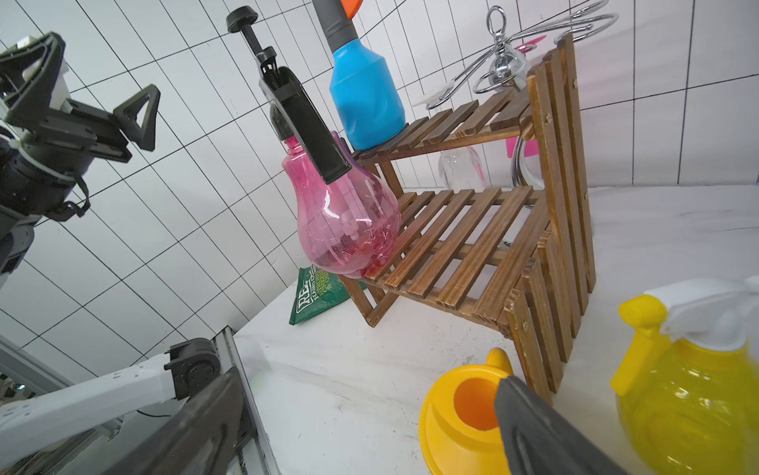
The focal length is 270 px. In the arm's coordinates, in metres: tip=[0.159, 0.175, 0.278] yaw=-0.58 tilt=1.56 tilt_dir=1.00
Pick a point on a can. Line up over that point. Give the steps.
Can: at (455, 420)
Where the gripper would land: below the image
Error right in the image ≈ 0.007 m
Error up in the image ≈ 0.067 m
Image right, in the arm's axes = (cos(yaw), sin(yaw)) = (cos(-0.58), sin(-0.58)) = (0.836, -0.548)
Image up, in the arm's axes = (-sin(yaw), cos(yaw)) = (0.548, 0.836)
Move = error right × image right + error up × image up = 0.007 × (0.836, -0.548) + 0.067 × (0.548, 0.836) = (0.043, 0.052) m
Goal = tip + move = (0.159, 0.175) + (0.043, 0.052) = (0.202, 0.227) m
Distance to move = √(0.043² + 0.052²) = 0.067 m
Lined up before the move (within 0.02 m)? 0.067 ≥ 0.02, so no
